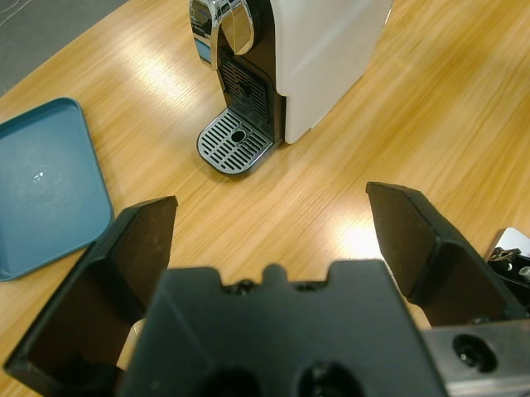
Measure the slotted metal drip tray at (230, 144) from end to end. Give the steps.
Real size ≈ 7.4 cm
Endpoints: (211, 164), (250, 124)
Apparent size = √((250 - 211)² + (164 - 124)²) = 56 px
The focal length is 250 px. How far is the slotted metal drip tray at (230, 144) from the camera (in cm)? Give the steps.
Distance = focal length × real size / apparent size = 250 × 7.4 / 56 = 33.0 cm
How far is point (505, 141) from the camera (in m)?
0.334
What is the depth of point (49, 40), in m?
1.461
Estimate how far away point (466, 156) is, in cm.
32.9
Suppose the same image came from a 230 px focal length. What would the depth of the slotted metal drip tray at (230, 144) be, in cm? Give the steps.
Distance = focal length × real size / apparent size = 230 × 7.4 / 56 = 30.4 cm
